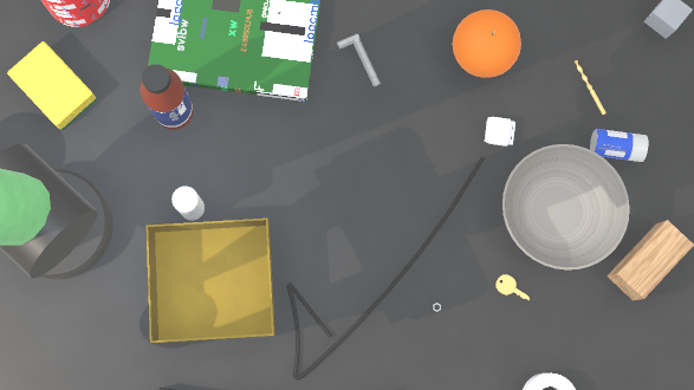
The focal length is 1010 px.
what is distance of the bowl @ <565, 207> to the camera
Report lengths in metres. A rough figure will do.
1.2
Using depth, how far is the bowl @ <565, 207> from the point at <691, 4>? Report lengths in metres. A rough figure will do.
0.3
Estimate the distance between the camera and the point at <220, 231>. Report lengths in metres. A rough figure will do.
1.2
